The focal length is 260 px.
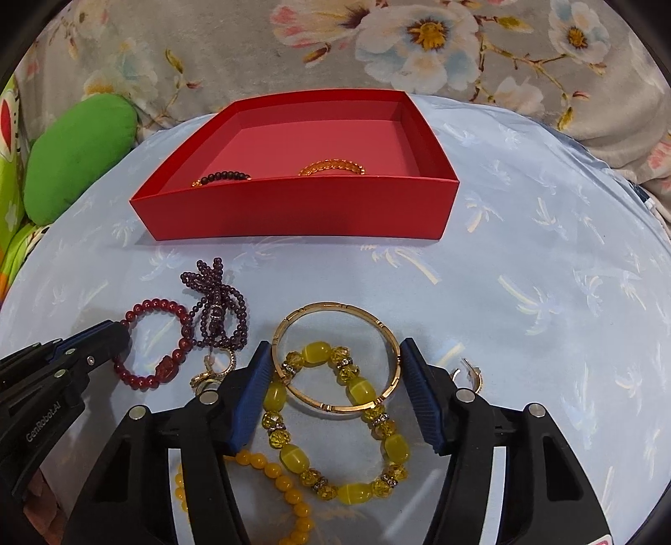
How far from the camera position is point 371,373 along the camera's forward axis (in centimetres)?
11.6

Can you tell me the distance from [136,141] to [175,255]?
1.848 ft

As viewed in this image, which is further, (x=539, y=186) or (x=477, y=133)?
(x=477, y=133)

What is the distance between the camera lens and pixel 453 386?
81mm

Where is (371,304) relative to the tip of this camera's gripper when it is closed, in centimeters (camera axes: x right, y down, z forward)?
(1.8, -2.4, 1.0)

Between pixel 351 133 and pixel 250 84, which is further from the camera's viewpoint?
pixel 250 84

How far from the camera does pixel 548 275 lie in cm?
14.4

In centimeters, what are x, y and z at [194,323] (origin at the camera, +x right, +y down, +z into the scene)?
(-8.4, 2.5, 13.5)

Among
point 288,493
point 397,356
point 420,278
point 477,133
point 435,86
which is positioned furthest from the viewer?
point 435,86

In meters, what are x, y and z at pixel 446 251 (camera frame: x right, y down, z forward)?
(0.073, -0.020, 0.161)

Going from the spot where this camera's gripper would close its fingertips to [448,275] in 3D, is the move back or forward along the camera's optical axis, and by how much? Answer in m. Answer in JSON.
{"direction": "forward", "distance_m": 0.020}

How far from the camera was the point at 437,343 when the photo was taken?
122 millimetres

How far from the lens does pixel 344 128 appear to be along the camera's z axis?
0.948 feet

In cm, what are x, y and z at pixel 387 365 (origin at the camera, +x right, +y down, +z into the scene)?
(2.4, 4.0, 11.8)

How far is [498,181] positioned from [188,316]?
297mm

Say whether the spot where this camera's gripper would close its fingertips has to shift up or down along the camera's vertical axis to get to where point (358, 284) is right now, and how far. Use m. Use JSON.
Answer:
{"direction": "up", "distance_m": 0.035}

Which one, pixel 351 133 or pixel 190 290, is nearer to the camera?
pixel 190 290

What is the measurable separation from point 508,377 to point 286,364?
0.371ft

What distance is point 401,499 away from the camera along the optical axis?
3.11 inches

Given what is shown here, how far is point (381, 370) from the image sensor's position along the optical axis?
0.117 meters

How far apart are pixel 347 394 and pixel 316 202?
0.107 m

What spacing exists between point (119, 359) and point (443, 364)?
0.636 ft

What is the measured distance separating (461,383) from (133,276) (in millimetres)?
233

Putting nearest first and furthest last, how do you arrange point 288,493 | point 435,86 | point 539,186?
point 288,493
point 539,186
point 435,86

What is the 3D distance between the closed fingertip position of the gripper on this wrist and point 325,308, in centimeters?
2.5

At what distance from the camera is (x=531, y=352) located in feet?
0.368

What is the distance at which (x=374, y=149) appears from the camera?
0.252 m
